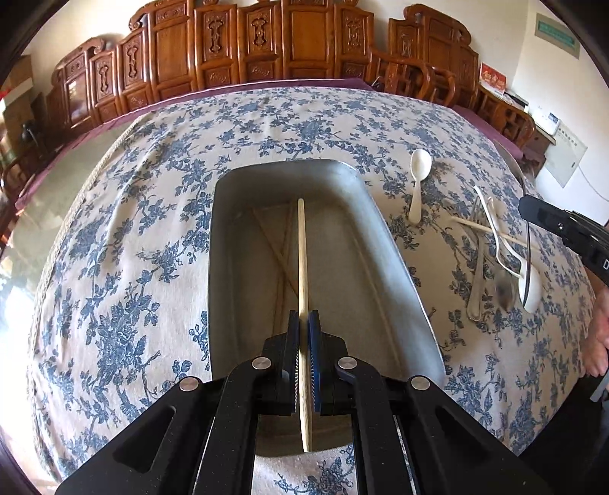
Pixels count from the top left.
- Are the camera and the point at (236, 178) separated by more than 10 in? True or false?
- False
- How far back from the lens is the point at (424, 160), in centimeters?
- 29.6 cm
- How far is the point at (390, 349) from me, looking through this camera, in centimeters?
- 16.2 cm
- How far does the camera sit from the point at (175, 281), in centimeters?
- 18.5 cm
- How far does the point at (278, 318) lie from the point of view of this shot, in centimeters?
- 17.4 cm
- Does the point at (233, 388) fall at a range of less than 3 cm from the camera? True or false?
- False
